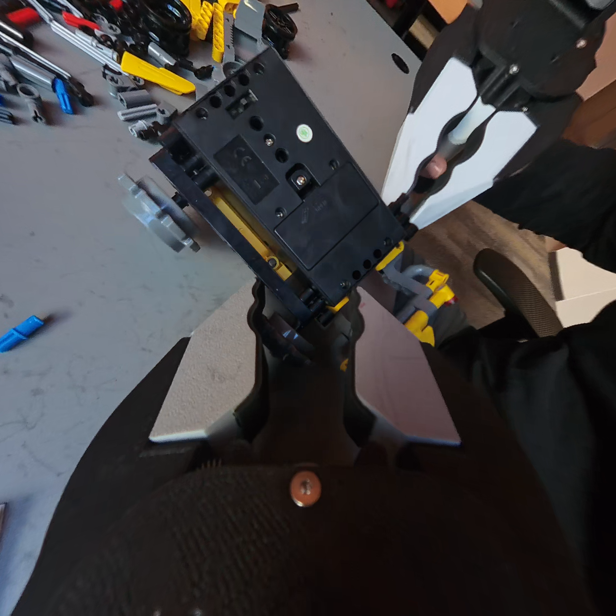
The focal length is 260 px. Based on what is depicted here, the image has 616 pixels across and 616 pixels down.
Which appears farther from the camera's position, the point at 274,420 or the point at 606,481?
the point at 606,481

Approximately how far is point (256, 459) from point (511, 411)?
23.5 centimetres

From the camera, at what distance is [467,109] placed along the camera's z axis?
0.149 metres

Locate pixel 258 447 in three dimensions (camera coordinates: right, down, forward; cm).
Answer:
(-2.5, 7.0, 13.1)

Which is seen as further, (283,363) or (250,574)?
(283,363)

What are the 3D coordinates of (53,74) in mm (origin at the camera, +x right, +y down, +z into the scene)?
(-131, -120, 133)

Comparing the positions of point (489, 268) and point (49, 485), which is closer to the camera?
point (49, 485)

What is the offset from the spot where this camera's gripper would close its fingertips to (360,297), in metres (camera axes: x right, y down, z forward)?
(0.024, 0.010, -0.037)

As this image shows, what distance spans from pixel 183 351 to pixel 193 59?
225mm

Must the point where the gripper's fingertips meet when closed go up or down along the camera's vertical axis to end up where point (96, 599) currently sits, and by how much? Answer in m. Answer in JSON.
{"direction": "down", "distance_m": 0.058}

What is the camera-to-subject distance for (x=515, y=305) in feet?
1.335

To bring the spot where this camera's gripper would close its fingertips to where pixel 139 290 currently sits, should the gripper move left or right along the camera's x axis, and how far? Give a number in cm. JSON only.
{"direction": "left", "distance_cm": 8.2}

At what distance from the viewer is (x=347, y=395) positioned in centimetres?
7.5

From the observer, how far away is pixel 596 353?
0.761ft

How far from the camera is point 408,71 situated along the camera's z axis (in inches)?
15.06

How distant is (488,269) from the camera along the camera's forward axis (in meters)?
0.407

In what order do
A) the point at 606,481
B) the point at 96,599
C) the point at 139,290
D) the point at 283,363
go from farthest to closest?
the point at 606,481
the point at 283,363
the point at 139,290
the point at 96,599

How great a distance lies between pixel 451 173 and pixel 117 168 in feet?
0.610

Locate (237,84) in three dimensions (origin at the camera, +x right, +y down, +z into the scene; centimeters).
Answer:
(-2.9, -9.2, 10.6)

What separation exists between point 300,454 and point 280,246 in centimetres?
11.0

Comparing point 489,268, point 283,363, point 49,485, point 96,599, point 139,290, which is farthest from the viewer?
point 489,268

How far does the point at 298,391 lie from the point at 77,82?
0.204m

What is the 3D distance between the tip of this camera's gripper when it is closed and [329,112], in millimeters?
203

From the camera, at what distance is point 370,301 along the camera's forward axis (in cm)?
11.2

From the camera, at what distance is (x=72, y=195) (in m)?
0.125

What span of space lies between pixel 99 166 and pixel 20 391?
11.2 cm

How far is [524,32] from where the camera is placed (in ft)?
0.478
